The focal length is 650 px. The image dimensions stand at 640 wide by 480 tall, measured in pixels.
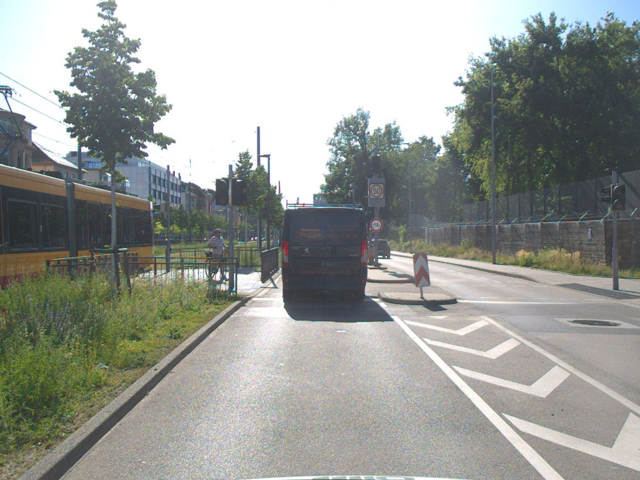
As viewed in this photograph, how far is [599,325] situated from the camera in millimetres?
11525

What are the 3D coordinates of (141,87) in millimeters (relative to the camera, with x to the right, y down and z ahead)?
(-3826, -3101, 13834)

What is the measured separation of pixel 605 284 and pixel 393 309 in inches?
408

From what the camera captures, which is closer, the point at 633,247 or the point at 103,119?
the point at 103,119

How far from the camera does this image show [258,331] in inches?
417

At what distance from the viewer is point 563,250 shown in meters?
29.3

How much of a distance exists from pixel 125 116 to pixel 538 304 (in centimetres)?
998

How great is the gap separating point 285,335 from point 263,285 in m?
9.70

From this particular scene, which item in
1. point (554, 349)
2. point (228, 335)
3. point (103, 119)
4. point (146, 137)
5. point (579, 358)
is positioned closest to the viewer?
point (579, 358)

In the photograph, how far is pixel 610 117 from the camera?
40519 millimetres

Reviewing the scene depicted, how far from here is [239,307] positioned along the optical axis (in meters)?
13.6

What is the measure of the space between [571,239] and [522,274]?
16.6 ft

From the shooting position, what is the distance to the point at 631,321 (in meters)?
12.2

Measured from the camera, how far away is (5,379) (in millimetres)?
5067

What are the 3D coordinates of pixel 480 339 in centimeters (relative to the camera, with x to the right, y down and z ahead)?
(243, 143, 974)

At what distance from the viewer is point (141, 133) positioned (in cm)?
1405

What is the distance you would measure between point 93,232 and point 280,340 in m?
15.3

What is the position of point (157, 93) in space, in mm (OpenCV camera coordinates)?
(-3360, -2894, 13378)

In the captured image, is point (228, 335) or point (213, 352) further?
point (228, 335)

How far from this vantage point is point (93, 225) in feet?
74.7

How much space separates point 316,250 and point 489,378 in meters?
7.90

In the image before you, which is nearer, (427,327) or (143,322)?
(143,322)

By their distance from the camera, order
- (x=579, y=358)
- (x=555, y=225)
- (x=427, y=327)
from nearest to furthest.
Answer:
(x=579, y=358), (x=427, y=327), (x=555, y=225)
